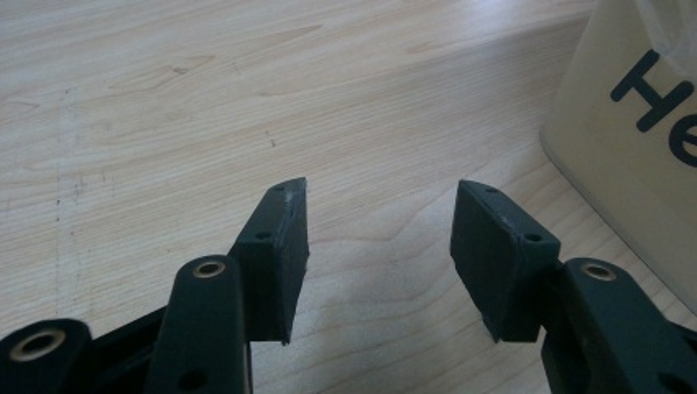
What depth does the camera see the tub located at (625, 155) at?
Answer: 12.4 cm.
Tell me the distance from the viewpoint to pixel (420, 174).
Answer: 16.0 cm.
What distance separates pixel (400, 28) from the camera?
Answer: 22.9 cm.
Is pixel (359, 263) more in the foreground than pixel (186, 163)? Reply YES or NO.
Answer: YES.
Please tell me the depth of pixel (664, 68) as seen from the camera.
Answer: 10.3 cm.
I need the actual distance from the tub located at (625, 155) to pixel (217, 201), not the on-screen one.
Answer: 15.9 cm.
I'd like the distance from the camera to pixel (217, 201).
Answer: 15.7 cm.
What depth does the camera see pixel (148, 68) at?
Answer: 21.7 cm.
